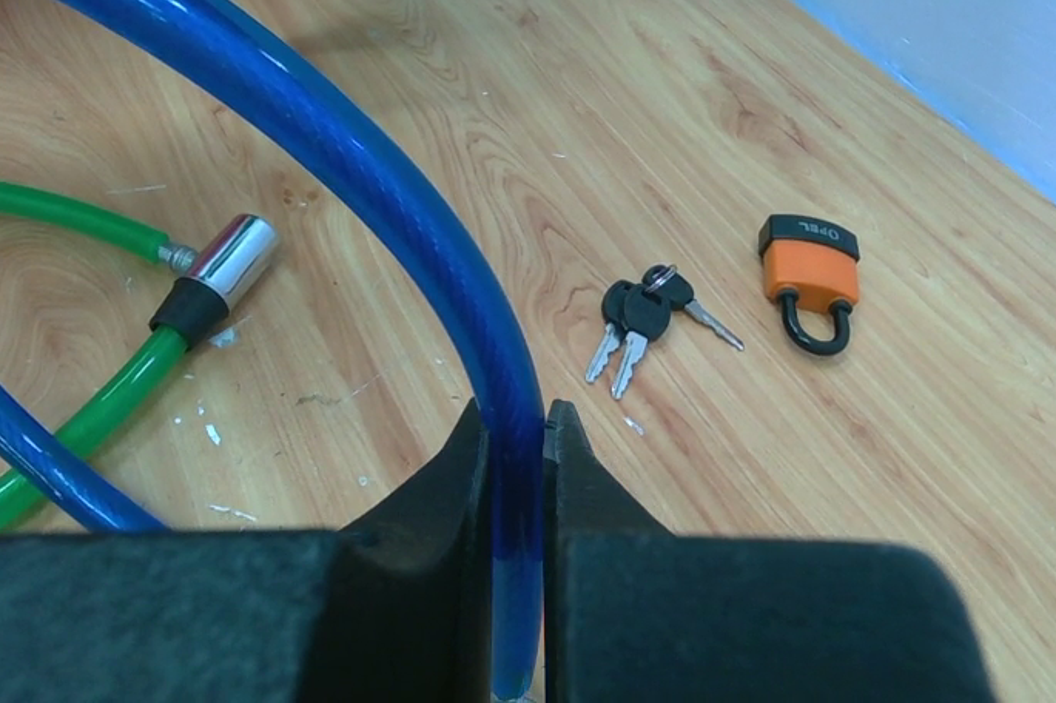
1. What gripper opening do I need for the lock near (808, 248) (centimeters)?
Looks like 4.4 centimeters.
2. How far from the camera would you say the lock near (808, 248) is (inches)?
12.3 inches or so.
